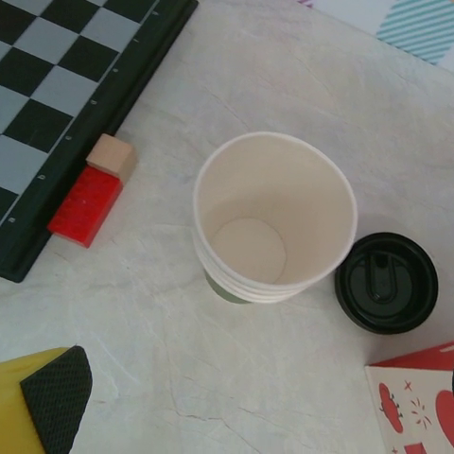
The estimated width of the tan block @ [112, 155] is 3.7 cm.
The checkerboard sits 30.4 cm from the camera.
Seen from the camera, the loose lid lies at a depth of 34.3 cm.
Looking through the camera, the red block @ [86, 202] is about 31.2 cm away.
